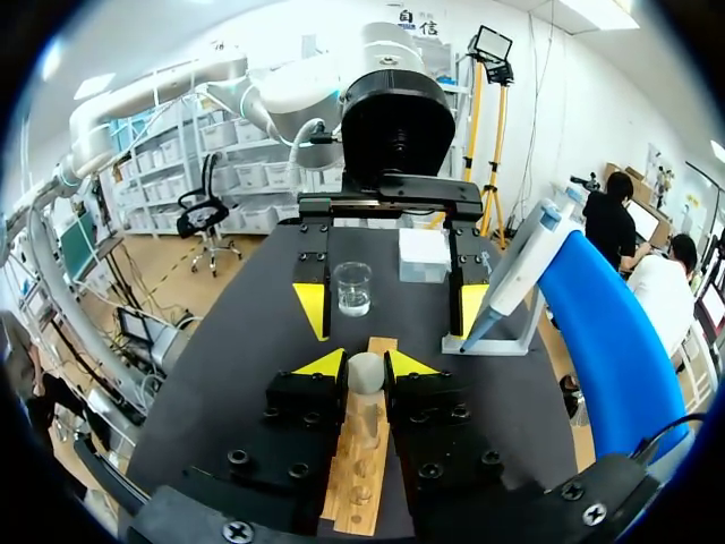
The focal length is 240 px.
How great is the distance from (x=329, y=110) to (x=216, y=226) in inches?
96.66

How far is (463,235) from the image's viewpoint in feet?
0.51

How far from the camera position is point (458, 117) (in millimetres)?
1584

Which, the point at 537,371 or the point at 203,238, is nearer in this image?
the point at 537,371

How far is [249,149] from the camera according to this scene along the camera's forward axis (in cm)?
199.6

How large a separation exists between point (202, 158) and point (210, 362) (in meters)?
2.24

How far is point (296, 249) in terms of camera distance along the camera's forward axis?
62.5 centimetres

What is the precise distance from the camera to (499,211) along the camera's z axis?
1.80 metres

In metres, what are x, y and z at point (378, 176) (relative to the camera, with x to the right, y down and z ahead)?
(0.008, -0.061, 0.158)

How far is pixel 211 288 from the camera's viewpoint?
63.32 inches

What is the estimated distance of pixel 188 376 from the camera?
297mm

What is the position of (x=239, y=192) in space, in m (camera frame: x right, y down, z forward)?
(-1.168, -0.665, 1.903)

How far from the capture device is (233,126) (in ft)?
5.22

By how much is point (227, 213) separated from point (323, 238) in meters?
1.93

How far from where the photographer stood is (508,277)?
20.3 centimetres

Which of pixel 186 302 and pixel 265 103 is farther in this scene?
pixel 186 302

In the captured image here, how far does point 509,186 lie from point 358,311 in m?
2.35

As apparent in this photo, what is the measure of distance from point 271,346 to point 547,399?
48.1 cm

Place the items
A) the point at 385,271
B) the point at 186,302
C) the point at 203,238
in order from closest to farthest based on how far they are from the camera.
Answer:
the point at 385,271 < the point at 186,302 < the point at 203,238

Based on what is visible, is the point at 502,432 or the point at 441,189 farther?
the point at 502,432

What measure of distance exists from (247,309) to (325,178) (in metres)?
1.55

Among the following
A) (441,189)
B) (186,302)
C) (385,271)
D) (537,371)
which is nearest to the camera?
(441,189)

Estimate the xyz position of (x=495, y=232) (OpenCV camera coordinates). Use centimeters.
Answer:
(132.9, -32.8, 220.8)
